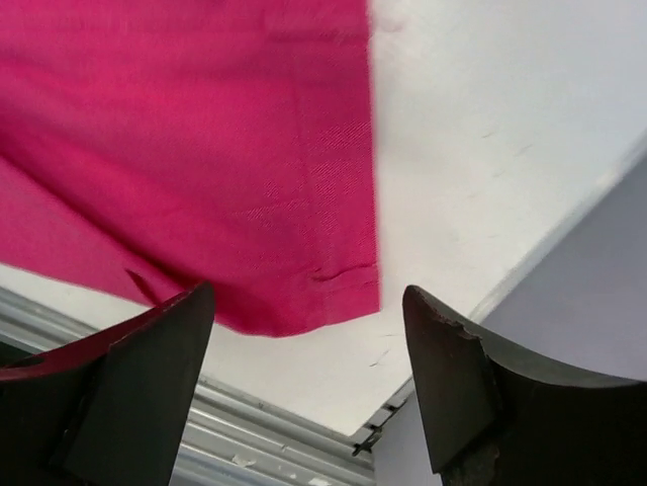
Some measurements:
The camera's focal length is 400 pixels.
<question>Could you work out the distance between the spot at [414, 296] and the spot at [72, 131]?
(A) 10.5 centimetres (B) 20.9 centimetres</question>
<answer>(B)</answer>
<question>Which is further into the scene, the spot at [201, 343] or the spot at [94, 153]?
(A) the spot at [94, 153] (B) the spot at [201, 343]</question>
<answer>(A)</answer>
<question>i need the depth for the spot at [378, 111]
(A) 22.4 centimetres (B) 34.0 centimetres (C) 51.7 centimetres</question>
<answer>(A)</answer>
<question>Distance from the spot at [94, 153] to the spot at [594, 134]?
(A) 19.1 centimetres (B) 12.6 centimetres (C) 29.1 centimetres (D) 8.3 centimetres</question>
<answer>(C)</answer>
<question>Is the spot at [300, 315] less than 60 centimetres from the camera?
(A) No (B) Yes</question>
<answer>(B)</answer>
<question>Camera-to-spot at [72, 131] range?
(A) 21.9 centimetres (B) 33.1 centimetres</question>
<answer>(A)</answer>
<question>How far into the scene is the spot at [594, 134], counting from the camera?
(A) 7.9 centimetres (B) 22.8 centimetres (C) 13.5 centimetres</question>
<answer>(B)</answer>
